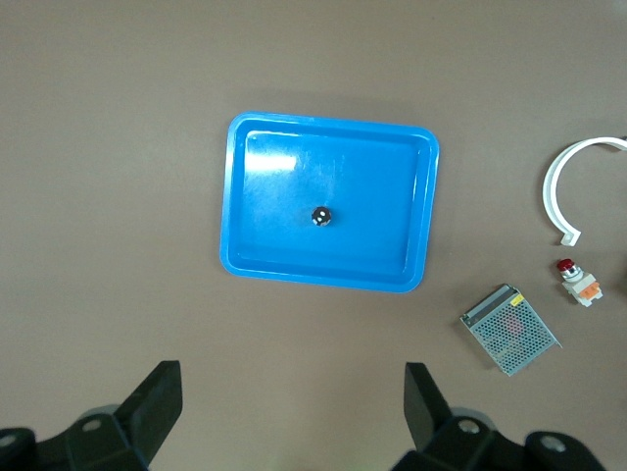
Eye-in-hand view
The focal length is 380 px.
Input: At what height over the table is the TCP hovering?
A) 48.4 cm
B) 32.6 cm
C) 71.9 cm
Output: A) 48.4 cm
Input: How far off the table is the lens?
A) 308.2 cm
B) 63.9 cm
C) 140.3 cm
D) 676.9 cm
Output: B) 63.9 cm
